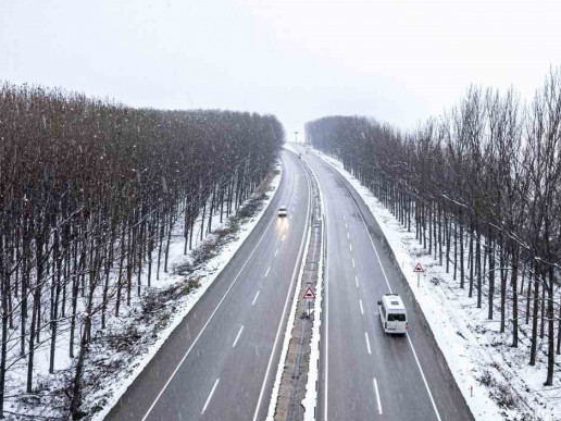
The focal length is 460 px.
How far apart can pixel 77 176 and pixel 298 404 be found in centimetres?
1668

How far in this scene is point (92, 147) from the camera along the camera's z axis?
32.0 metres

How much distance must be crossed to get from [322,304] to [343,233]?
2358cm

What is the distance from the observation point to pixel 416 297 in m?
34.4

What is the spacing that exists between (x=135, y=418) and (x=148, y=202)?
23.2 metres

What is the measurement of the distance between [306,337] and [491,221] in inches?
571

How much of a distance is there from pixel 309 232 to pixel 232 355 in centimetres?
3177

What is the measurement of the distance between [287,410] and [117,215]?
15244mm

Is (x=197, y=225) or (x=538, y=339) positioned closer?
(x=538, y=339)

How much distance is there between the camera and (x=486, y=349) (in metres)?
26.4

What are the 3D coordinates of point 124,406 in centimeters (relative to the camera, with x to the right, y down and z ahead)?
(-703, 892, 2167)

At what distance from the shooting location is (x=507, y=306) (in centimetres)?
3245

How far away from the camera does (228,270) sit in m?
41.9

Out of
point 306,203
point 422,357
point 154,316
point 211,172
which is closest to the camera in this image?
point 422,357

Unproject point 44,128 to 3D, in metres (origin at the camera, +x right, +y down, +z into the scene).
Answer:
(-16.49, -5.73, 33.94)

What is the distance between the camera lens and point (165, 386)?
23248 mm

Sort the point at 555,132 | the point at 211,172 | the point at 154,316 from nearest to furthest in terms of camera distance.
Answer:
1. the point at 555,132
2. the point at 154,316
3. the point at 211,172

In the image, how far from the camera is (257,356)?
85.5 feet

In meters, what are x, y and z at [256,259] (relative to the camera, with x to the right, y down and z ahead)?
(-2.29, 4.79, 45.43)

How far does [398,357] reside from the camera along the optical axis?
83.9 feet

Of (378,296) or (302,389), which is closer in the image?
(302,389)

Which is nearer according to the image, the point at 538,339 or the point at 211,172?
the point at 538,339

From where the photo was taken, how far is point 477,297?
113 ft
